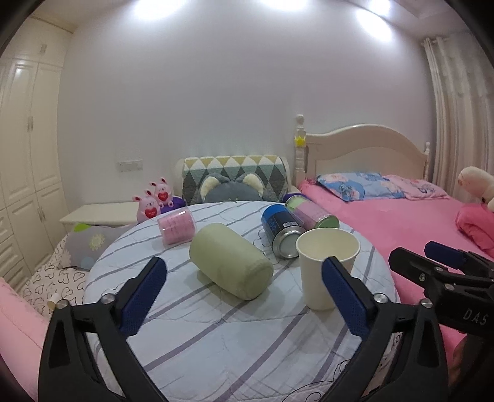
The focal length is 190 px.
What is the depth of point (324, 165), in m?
1.307
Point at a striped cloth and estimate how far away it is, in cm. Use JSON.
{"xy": [204, 344], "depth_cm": 15.4}
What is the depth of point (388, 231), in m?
0.622
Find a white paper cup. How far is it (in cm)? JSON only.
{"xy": [318, 245], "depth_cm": 21.6}
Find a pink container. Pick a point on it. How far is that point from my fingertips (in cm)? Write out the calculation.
Where the fingertips would meet: at (242, 253), depth ≈ 13.1 cm
Pink container: at (177, 225), depth ≈ 34.3 cm
Ahead = object depth − fingertip depth = 34.3 − 13.1 = 21.2 cm
Right of the fingertips ≈ -12.3 cm
Down from the fingertips ≈ 0.6 cm
Total distance = √(ahead² + right² + down²) = √(21.2² + (-12.3)² + 0.6²) = 24.5 cm
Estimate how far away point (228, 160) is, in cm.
119.8
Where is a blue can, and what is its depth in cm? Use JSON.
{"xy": [282, 228], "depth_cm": 29.3}
